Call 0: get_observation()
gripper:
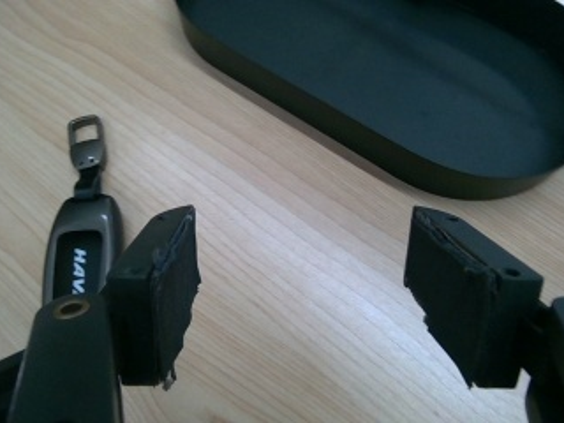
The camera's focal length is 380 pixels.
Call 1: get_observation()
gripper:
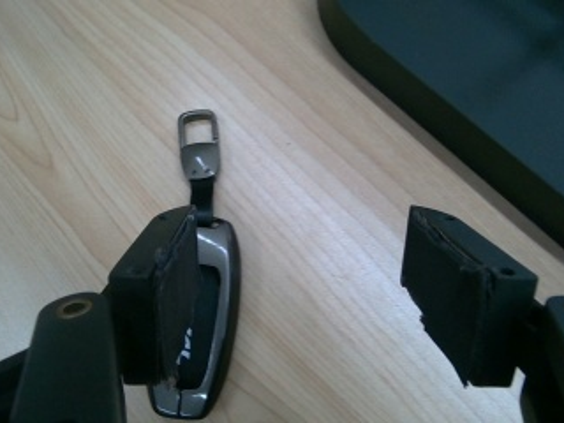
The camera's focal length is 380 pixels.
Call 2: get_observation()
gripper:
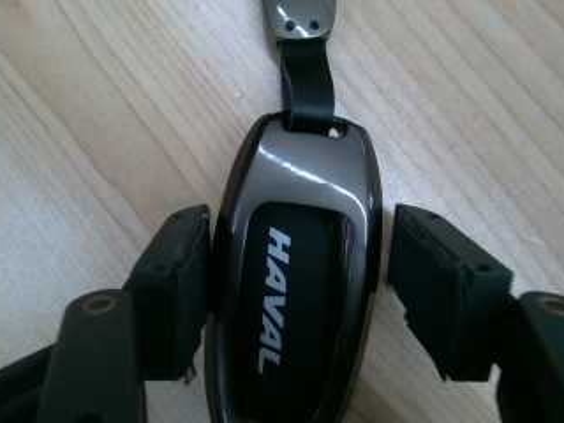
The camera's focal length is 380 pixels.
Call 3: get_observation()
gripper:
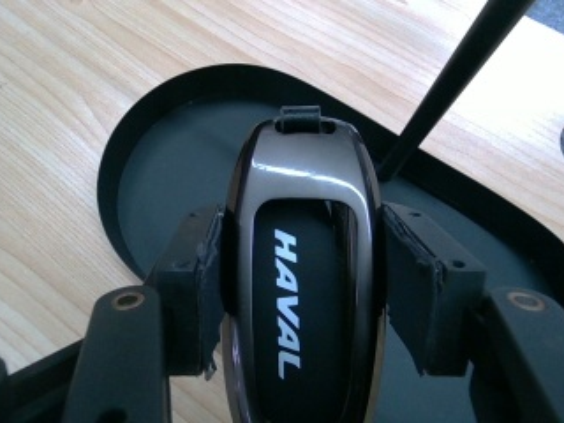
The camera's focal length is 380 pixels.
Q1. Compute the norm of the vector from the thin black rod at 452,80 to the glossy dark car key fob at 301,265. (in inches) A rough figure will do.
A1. about 5 inches

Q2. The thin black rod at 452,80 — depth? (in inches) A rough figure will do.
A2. about 6 inches

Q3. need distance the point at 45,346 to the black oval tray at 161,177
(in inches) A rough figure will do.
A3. about 5 inches

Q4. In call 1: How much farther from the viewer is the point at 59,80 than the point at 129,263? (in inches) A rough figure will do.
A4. about 6 inches

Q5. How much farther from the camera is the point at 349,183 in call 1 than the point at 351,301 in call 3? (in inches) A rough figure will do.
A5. 5 inches

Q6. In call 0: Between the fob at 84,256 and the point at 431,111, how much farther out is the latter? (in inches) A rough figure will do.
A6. about 2 inches

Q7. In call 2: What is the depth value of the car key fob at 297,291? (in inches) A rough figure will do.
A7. about 3 inches

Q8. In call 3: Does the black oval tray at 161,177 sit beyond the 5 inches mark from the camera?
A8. yes

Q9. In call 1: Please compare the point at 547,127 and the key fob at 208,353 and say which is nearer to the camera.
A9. the key fob at 208,353

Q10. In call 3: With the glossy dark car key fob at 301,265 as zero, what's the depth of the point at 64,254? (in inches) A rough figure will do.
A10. about 5 inches

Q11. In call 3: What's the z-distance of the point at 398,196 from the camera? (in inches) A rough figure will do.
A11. about 10 inches

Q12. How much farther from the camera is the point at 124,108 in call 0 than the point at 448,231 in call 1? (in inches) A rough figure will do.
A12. 7 inches

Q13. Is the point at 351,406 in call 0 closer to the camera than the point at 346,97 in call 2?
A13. no

